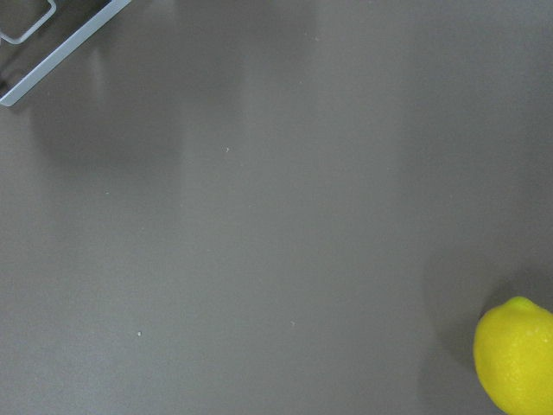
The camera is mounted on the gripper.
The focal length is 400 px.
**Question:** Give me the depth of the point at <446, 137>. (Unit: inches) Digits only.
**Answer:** 12.7

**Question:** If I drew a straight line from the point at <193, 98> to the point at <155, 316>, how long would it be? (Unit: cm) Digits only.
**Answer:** 18.0

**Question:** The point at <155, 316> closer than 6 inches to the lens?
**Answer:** No

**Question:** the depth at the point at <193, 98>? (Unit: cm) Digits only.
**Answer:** 32.2

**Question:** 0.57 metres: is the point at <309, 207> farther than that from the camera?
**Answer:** No

